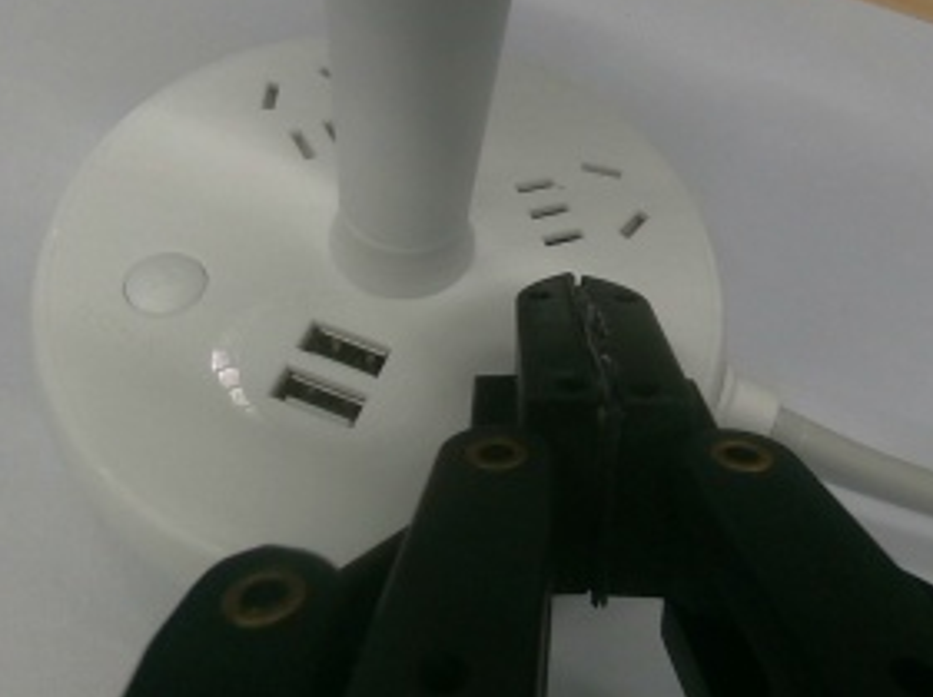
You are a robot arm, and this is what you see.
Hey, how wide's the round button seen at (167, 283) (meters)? It measures about 0.013 m.
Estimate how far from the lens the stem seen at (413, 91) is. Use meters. The camera is 0.073 m from the stem seen at (413, 91).
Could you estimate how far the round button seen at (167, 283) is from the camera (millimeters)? I'd estimate 114 mm.
